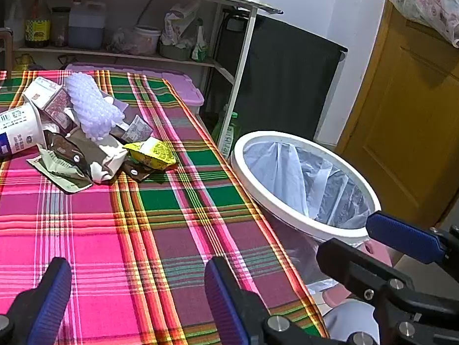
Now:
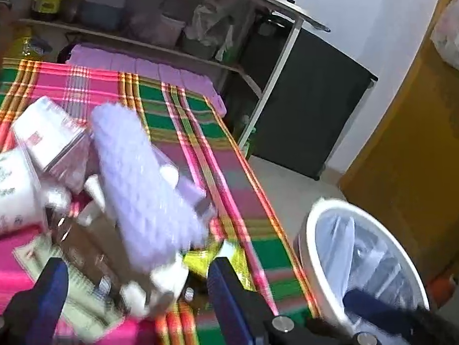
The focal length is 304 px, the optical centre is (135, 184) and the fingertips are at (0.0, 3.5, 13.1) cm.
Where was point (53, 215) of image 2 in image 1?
[48, 134]
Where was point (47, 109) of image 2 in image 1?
[41, 82]
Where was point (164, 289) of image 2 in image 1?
[109, 157]
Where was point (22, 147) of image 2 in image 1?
[29, 102]
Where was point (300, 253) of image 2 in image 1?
[231, 160]
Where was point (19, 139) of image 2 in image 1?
[26, 98]
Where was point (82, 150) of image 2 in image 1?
[62, 99]
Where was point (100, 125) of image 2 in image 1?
[69, 83]
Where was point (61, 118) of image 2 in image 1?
[49, 84]
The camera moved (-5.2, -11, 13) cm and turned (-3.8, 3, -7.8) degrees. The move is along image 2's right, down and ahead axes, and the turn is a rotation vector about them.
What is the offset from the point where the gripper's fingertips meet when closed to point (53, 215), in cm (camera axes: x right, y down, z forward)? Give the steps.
Same point in image 1: (48, 134)
Lens distortion: small
With the camera's turn undone = (48, 134) rotated by (3.8, -3, 7.8) degrees = (38, 99)
Shift in y = 99 - 215 = -116 px
Pixels from centre = 99 - 184 = -85 px
Depth = (focal length * move down - pixels from centre * move ahead) / shift = (304 * (-11) - (-85) * 13) / (-116) = (-3344 - (-1105)) / (-116) = -2239 / (-116) = 19.3 cm
Right of the camera ~ -5.4 cm
Down from the camera ~ 2.0 cm
From the fingertips = (right, down, depth) - fingertips = (-5.4, 2.0, 19.3) - (0.0, 3.5, 13.1) = (-5.4, -1.5, 6.2) cm
Between the fingers? no
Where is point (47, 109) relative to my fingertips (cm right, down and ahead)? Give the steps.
Same point in image 1: (41, 82)
Lens distortion: too large to triangulate
Depth by eye ~ 19.7 cm
Right of the camera ~ -6.0 cm
Down from the camera ~ -5.1 cm
From the fingertips = (right, down, depth) - fingertips = (-6.0, -5.1, 19.7) - (0.0, 3.5, 13.1) = (-6.0, -8.6, 6.6) cm
Between the fingers? no
